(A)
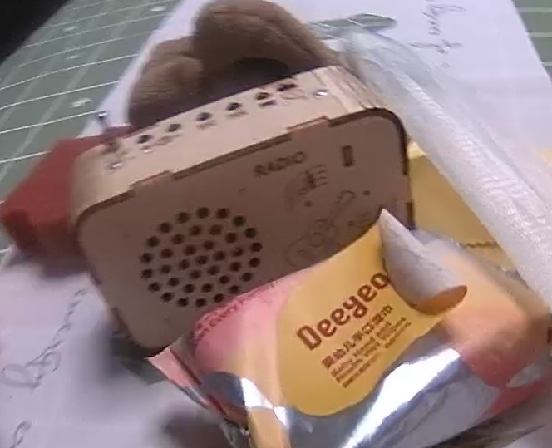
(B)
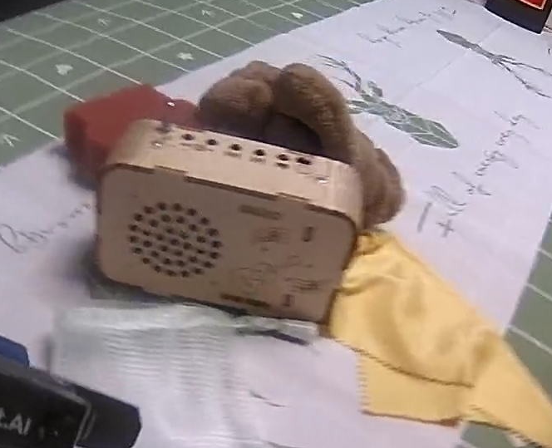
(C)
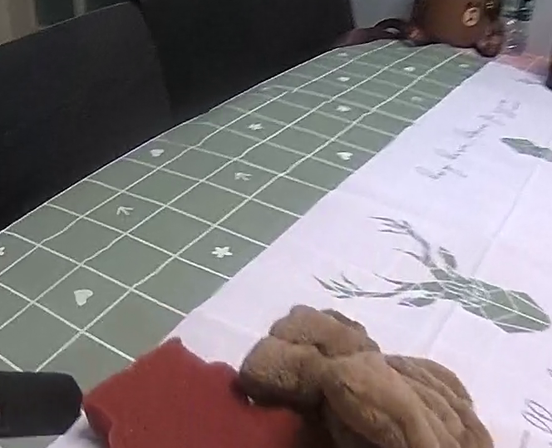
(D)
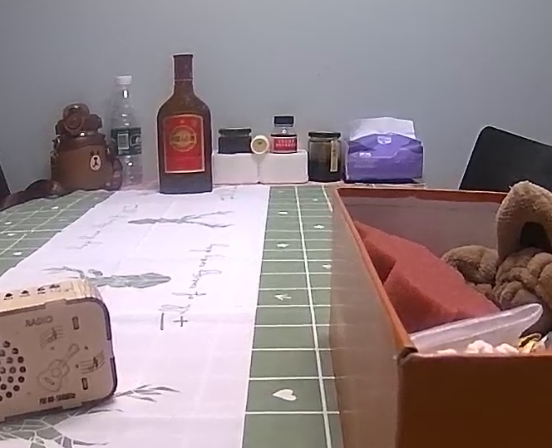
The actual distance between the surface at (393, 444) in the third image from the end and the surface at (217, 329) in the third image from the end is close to 9.9 centimeters.
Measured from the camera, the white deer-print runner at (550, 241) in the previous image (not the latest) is 47.9 centimeters away.
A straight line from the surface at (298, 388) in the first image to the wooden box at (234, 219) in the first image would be 7.9 centimeters long.
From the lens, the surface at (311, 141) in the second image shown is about 34.4 centimeters away.
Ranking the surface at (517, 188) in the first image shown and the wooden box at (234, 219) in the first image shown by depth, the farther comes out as the wooden box at (234, 219) in the first image shown.
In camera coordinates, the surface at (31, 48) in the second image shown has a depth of 49.8 centimeters.
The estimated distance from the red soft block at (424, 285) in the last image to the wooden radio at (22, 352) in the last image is 24.2 centimeters.
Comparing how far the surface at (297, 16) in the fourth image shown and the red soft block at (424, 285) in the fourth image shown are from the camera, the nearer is the red soft block at (424, 285) in the fourth image shown.
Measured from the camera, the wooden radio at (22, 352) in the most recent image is 34.9 centimeters away.
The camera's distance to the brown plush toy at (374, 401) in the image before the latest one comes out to 21.8 centimeters.
